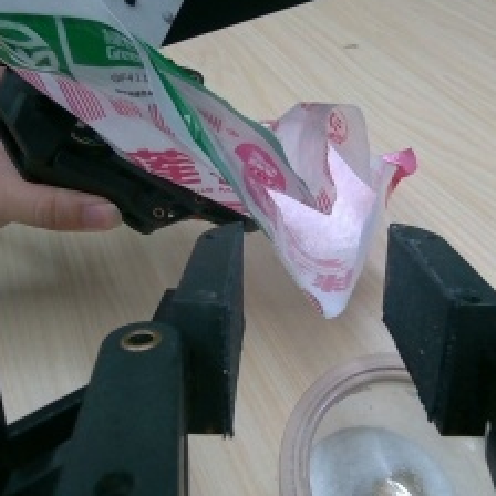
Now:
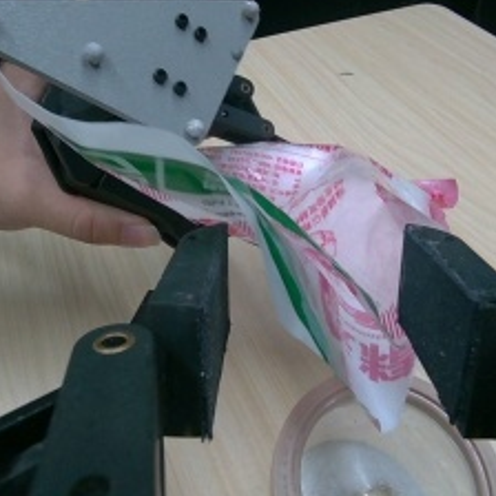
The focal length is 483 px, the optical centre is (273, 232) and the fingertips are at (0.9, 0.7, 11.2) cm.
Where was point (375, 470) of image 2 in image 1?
[396, 456]
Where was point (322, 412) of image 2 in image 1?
[332, 401]
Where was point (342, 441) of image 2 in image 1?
[359, 428]
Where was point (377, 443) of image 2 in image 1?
[397, 429]
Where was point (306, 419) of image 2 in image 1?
[315, 409]
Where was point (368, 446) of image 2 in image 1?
[388, 431]
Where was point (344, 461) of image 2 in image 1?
[363, 449]
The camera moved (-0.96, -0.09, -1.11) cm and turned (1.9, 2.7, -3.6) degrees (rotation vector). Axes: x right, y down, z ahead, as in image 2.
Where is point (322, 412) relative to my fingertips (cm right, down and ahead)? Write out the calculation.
In image 1: (332, 401)
Lens distortion: small
Without the rotation = (332, 401) rotated by (-1.9, -2.7, 3.6) degrees = (298, 421)
Parallax in x = 298 - 322 = -24 px
Pixels from centre = 298 - 273 = 25 px
Depth = (focal length × move right - pixels from centre × move ahead) / parallax = (483 × (-0.96) - 25 × (-1.11)) / (-24) = (-463.68 - (-27.75)) / (-24) = -435.93 / (-24) = 18.2 cm
Right of the camera = (x - centre x) × depth / focal length = (322 - 273) × 18.2 / 483 = 1.8 cm
Down from the camera = (y - centre y) × depth / focal length = (412 - 232) × 18.2 / 483 = 6.8 cm
Offset = (right, down, depth) - fingertips = (1.8, 6.8, 18.2) - (0.9, 0.7, 11.2) = (0.9, 6.1, 7.0) cm
Between the fingers? no
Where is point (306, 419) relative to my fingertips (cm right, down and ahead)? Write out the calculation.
In image 1: (315, 409)
Lens distortion: small
Without the rotation = (315, 409) rotated by (-1.9, -2.7, 3.6) degrees = (281, 429)
Parallax in x = 281 - 306 = -25 px
Pixels from centre = 281 - 273 = 8 px
Depth = (focal length × move right - pixels from centre × move ahead) / parallax = (483 × (-0.96) - 8 × (-1.11)) / (-25) = (-463.68 - (-8.88)) / (-25) = -454.8 / (-25) = 18.2 cm
Right of the camera = (x - centre x) × depth / focal length = (306 - 273) × 18.2 / 483 = 1.2 cm
Down from the camera = (y - centre y) × depth / focal length = (419 - 232) × 18.2 / 483 = 7.0 cm
Offset = (right, down, depth) - fingertips = (1.2, 7.0, 18.2) - (0.9, 0.7, 11.2) = (0.3, 6.3, 7.0) cm
Between the fingers? no
